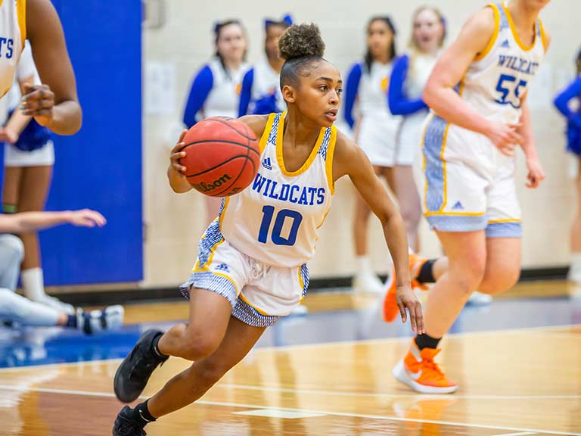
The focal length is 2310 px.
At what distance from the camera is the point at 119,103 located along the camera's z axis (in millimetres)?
17469

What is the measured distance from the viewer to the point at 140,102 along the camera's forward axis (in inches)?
696

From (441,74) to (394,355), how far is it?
2.79m

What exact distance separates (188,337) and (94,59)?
398 inches

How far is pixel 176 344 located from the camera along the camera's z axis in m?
7.35

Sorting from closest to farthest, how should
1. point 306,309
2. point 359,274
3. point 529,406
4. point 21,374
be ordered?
point 529,406 < point 21,374 < point 306,309 < point 359,274

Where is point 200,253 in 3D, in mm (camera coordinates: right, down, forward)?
(-308, 120, 7883)

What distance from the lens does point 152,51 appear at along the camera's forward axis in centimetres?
1848

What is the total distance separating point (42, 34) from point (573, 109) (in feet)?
47.4

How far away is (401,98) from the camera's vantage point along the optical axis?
18.0 meters

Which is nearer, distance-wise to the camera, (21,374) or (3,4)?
(3,4)

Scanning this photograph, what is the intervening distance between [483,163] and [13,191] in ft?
19.6

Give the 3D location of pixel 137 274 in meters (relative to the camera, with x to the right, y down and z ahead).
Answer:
(-1.18, 0.43, 17.83)

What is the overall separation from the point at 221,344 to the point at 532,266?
49.1 ft

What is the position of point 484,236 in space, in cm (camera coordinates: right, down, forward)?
(85, 8, 1010)

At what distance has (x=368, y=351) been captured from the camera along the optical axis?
41.8ft

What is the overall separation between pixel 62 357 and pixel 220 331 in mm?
5226

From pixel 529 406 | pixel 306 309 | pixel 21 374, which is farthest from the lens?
pixel 306 309

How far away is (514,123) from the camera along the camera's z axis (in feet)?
34.2

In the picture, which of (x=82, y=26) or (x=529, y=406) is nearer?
(x=529, y=406)

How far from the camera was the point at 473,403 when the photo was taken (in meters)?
9.52

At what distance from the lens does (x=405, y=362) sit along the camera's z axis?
10344 mm

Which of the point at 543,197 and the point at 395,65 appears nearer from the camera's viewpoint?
the point at 395,65
